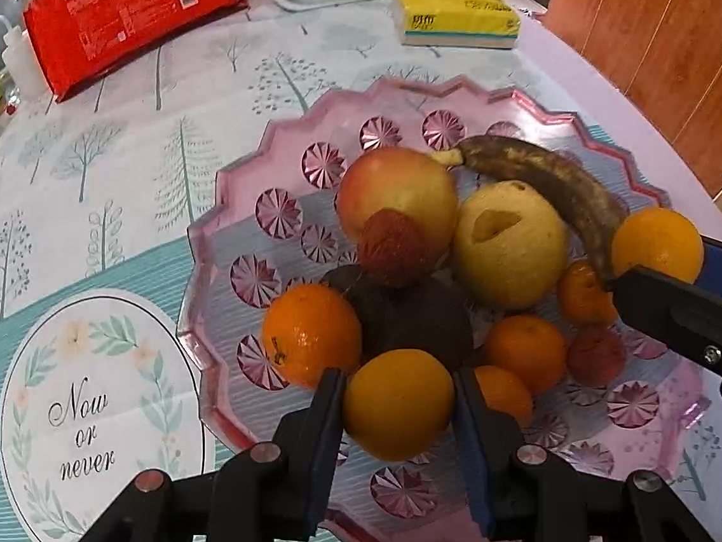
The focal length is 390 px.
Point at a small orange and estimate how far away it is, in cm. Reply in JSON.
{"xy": [311, 328], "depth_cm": 14.6}
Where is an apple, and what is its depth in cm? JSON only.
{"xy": [399, 179], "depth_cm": 17.9}
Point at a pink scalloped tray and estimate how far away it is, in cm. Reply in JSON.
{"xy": [272, 233], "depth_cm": 20.0}
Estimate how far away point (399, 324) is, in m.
0.167
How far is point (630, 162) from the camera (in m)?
0.209
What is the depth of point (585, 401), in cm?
18.0
